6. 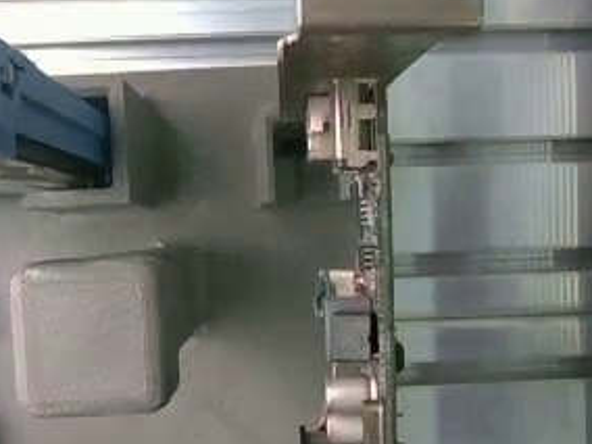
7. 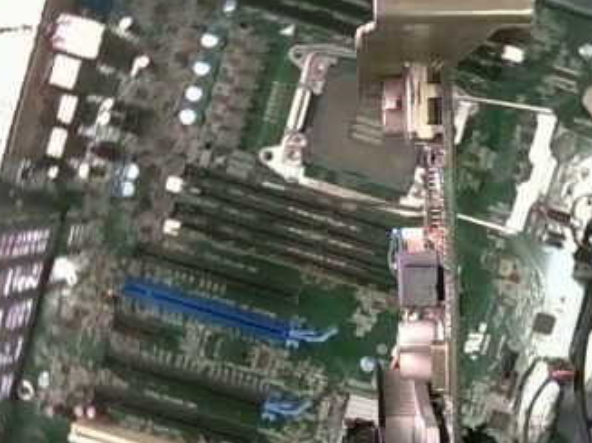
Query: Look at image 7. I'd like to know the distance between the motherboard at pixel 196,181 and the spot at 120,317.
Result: My estimate is 8.4 cm.
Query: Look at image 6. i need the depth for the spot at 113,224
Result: Estimated at 28.7 cm.
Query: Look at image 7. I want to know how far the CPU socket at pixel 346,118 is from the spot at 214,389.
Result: I get 16.1 cm.
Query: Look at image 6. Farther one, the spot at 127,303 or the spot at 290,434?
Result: The spot at 290,434 is the more distant one.
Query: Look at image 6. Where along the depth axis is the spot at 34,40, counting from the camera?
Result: Somewhere near 29.6 cm.
